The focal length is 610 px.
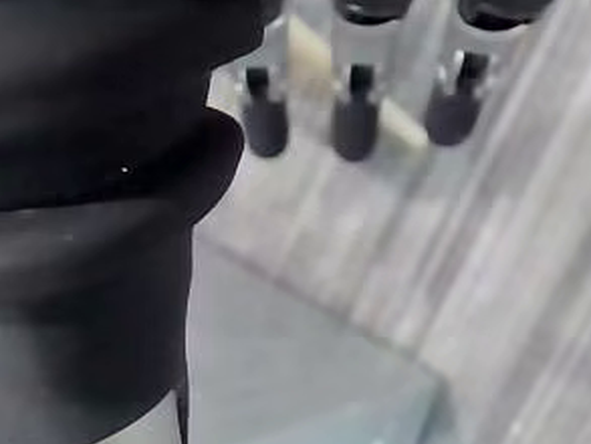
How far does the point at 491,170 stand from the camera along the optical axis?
0.655 metres

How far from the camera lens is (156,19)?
0.050 metres

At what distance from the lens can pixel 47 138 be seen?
50 millimetres

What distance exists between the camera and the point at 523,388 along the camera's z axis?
2.078 feet

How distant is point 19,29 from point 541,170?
64.5cm

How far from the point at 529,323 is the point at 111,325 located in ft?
2.088

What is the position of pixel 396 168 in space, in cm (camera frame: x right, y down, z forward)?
(12.0, -6.4, 72.1)

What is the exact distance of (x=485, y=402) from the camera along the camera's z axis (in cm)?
65.6

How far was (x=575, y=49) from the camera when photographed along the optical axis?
1.990 feet

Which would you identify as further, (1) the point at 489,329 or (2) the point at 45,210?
(1) the point at 489,329

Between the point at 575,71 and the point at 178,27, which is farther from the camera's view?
the point at 575,71

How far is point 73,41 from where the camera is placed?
0.046 meters

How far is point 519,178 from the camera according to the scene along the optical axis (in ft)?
2.092

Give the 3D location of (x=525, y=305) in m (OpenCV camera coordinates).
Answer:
(0.244, 0.089, 0.634)

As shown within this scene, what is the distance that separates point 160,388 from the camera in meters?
0.068

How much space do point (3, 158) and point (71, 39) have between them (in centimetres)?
1.1

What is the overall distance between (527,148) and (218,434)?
1.455ft

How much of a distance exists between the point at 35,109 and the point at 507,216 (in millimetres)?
647

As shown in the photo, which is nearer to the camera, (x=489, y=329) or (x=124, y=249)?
(x=124, y=249)

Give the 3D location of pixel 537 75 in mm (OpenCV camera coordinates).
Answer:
(258, -156, 627)

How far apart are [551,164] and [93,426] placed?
2.073ft
